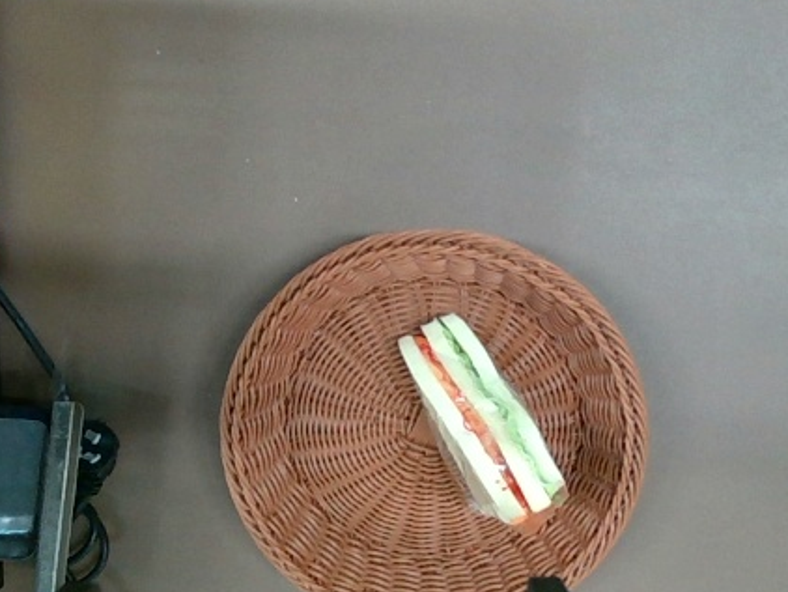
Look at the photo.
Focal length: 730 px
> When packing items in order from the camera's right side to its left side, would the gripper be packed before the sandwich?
No.
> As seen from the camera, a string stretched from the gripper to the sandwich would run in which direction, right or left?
Right.
